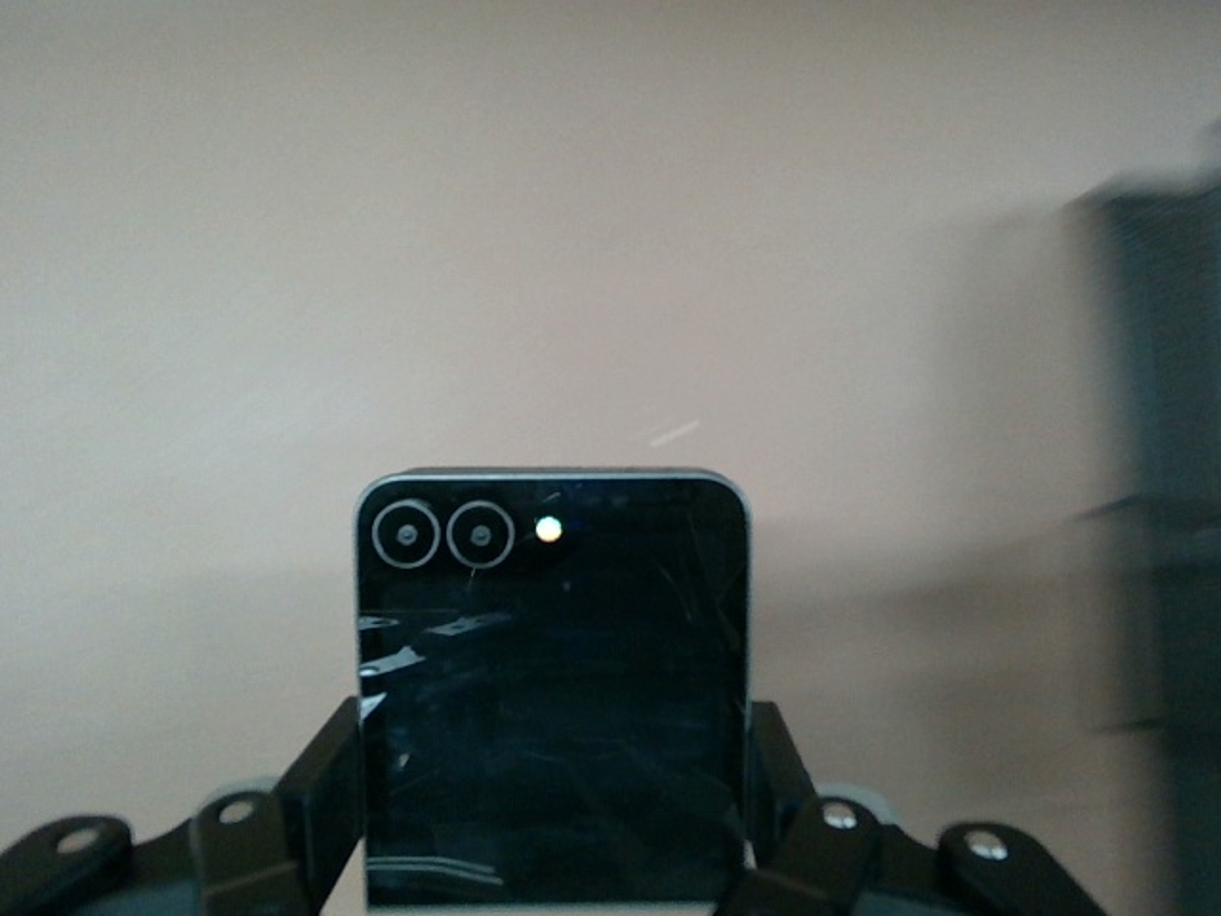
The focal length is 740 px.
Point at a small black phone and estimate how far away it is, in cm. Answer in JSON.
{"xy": [554, 615], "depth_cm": 13.5}
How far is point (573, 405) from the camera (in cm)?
28.5
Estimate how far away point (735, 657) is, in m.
0.138
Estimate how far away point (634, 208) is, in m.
0.292
